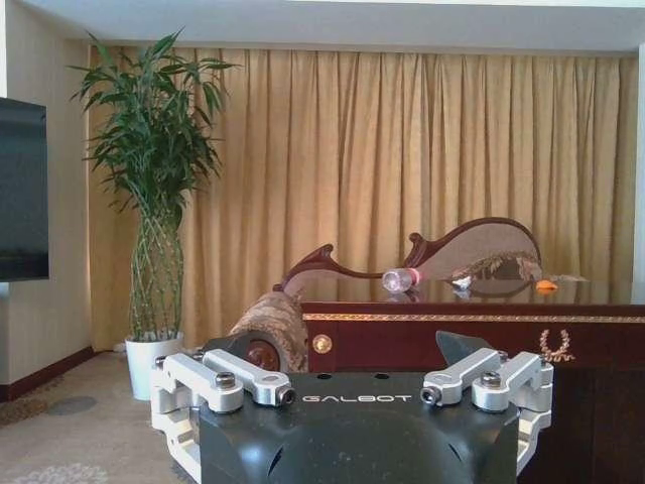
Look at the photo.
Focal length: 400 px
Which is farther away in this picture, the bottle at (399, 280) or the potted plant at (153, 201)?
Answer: potted plant
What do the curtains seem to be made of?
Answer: The curtains seem to be made of fabric.
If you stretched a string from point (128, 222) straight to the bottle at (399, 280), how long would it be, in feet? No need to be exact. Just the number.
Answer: 9
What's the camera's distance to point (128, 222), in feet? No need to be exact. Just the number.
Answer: 10
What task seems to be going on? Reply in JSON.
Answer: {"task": "approaching a table with small items on it", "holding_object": false}
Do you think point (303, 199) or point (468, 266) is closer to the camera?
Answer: point (468, 266)
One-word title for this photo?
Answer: Lounge
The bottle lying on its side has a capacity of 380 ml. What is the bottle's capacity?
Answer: The bottle's capacity is 380 ml.
